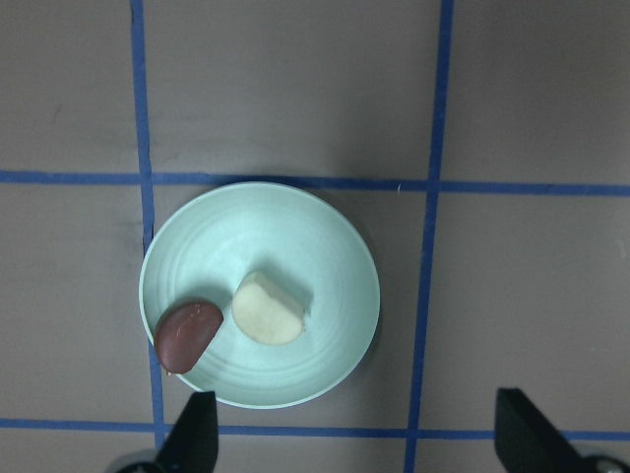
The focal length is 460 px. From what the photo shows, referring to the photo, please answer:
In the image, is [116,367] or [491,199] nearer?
[491,199]

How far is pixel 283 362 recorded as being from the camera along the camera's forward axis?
0.42m

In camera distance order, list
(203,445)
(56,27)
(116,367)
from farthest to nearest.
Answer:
(116,367)
(56,27)
(203,445)

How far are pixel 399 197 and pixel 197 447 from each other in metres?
0.30

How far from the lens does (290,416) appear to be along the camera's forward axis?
0.44 m

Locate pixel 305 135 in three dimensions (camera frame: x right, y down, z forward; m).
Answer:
(-0.011, -0.083, 0.378)

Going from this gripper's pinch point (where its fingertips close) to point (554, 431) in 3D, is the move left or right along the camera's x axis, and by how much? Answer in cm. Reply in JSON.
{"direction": "right", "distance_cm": 5.0}

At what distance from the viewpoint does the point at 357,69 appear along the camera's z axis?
36.6 cm

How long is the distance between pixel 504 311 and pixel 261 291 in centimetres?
22.1

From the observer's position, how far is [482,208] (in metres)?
0.39

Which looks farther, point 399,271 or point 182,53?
point 399,271

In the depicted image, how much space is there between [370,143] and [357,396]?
236 mm

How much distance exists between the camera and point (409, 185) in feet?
1.27

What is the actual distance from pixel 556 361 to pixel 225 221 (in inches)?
13.01

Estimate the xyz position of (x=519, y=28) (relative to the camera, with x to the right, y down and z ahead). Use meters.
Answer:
(0.159, -0.165, 0.360)

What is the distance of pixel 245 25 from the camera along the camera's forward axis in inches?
14.11

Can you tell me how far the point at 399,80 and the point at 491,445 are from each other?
1.167ft

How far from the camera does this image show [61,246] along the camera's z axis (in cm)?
39.8

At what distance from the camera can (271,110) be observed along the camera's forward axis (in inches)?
14.68

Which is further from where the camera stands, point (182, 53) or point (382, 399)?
point (382, 399)

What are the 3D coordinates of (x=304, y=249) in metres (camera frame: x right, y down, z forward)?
(-0.013, 0.012, 0.398)

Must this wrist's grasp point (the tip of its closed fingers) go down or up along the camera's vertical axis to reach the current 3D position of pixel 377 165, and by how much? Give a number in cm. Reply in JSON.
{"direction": "up", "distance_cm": 11.8}

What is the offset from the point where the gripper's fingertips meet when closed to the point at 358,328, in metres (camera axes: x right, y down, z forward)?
(0.023, 0.023, 0.240)

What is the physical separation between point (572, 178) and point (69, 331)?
46.5cm

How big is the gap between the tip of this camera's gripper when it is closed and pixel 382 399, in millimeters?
294

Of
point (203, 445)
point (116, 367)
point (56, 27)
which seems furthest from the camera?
point (116, 367)

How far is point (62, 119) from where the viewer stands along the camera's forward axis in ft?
1.23
